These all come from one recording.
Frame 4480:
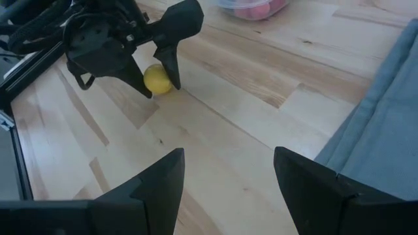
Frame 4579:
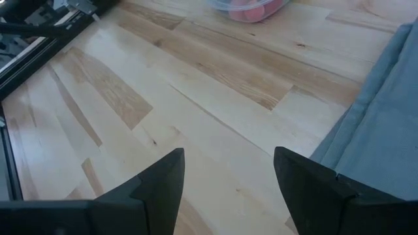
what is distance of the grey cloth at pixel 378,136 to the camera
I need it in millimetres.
roughly 185 mm
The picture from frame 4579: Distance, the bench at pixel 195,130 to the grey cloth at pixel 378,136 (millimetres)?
roughly 187 mm
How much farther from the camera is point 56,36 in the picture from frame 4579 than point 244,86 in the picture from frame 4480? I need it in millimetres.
247 mm
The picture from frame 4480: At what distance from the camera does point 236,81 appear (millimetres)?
roughly 290 mm
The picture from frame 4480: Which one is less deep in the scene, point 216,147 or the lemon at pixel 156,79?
point 216,147
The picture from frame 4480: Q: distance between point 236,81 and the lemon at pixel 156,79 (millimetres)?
roughly 110 mm
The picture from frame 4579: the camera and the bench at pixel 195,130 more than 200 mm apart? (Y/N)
Y
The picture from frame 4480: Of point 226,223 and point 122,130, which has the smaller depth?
point 226,223
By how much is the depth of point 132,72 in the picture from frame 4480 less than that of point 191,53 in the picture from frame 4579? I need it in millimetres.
52 mm
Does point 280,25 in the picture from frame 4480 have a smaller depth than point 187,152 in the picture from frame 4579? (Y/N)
N
